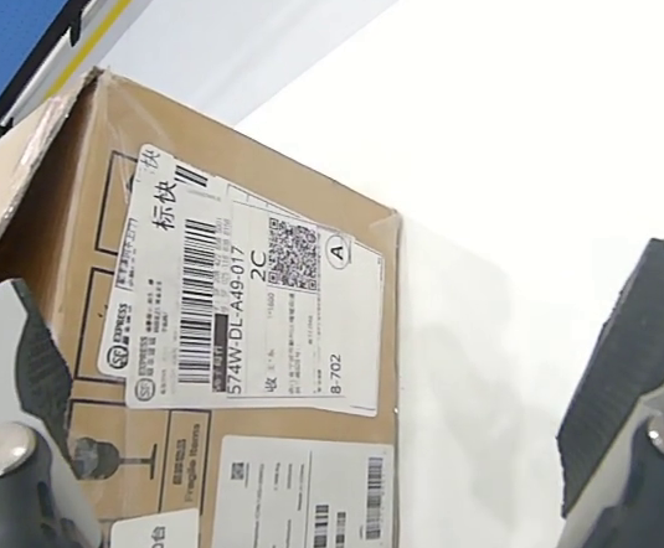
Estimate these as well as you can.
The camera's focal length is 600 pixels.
- need distance the point at (463, 106) to the point at (648, 404)
(in millimeters) Roughly is fine.
- 244 millimetres
- Give the depth of the point at (499, 190) relative to the camera. (in millimeters) Roughly is fine.
- 275 millimetres
- From the camera, how far is the point at (412, 423), in millimeters? Roughly is fine.
- 275 millimetres
- I need to know which of the point at (648, 404) and the point at (550, 387) is farther from the camera.
- the point at (550, 387)
- How far into the scene is the point at (411, 84), counting from the camera, in millimeters? Roughly is fine.
- 328 millimetres
